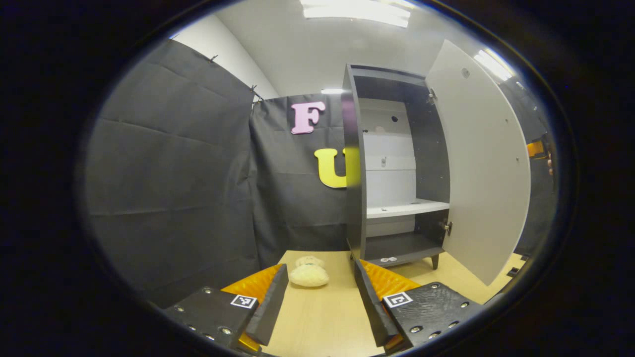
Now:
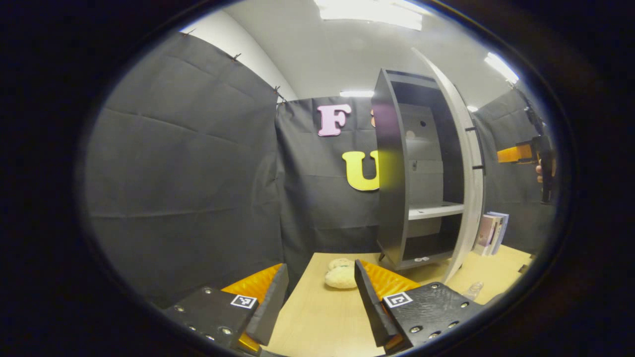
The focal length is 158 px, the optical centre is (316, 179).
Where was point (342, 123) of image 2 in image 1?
[315, 120]
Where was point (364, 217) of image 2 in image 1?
[336, 215]
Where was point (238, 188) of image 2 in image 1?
[210, 187]
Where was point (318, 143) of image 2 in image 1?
[291, 141]
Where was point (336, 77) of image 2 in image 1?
[317, 75]
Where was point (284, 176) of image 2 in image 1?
[257, 174]
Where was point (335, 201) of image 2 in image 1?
[306, 198]
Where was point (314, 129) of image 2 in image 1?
[288, 127]
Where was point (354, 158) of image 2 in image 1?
[327, 155]
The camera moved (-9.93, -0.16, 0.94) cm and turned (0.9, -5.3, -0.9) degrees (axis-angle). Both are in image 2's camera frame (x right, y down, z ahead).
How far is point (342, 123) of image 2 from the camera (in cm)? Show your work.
Match in image 1: (315, 120)
Lens distortion: too large to triangulate
Depth by eye ≈ 121.8 cm
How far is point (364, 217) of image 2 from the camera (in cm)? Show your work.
Match in image 1: (336, 215)
Lens distortion: too large to triangulate
Depth by eye ≈ 101.9 cm
